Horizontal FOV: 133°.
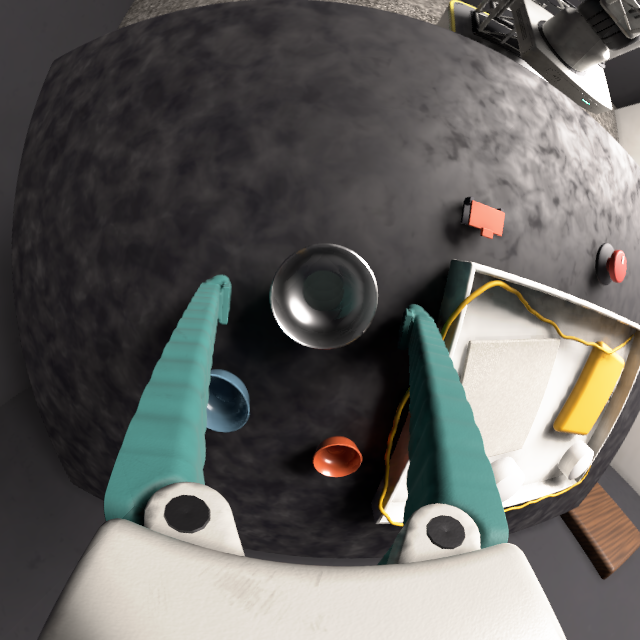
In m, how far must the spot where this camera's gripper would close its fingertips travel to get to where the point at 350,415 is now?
0.16

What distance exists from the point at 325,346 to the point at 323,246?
98 mm

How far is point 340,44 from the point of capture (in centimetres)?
21.8

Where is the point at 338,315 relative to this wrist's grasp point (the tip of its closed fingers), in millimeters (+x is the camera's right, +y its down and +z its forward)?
(24, 7, 0)

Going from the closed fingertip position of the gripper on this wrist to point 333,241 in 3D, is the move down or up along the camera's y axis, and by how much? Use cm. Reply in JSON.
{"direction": "up", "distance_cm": 7.4}

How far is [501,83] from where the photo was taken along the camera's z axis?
223 millimetres

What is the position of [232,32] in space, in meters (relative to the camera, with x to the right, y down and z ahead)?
(-0.116, -0.382, 0.206)

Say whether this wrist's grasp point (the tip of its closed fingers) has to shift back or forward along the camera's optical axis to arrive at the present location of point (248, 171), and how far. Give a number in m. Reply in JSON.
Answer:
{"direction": "back", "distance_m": 0.034}

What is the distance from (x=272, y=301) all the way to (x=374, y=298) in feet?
0.32

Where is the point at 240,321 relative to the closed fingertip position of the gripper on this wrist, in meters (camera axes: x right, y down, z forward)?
(-0.090, 0.013, 0.013)

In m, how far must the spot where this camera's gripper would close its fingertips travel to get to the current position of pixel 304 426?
0.17

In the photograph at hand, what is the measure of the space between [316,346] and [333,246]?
0.10 meters

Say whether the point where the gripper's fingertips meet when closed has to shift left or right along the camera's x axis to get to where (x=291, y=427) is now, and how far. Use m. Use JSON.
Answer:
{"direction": "left", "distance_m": 0.035}

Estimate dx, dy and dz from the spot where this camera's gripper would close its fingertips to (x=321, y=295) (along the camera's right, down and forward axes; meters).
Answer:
(0.006, -0.015, -0.002)

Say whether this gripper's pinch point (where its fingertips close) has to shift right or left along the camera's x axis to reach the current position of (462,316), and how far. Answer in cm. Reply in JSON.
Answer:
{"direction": "right", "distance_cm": 15.5}

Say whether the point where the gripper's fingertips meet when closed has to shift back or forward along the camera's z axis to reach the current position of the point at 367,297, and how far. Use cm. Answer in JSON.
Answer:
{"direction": "back", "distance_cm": 2.4}

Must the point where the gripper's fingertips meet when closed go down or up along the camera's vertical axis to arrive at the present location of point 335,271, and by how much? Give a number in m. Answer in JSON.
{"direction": "up", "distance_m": 0.041}

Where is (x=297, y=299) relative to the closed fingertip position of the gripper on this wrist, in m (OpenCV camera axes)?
(-0.021, -0.011, -0.004)

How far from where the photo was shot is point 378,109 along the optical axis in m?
0.25

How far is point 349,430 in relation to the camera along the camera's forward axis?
1.183 feet
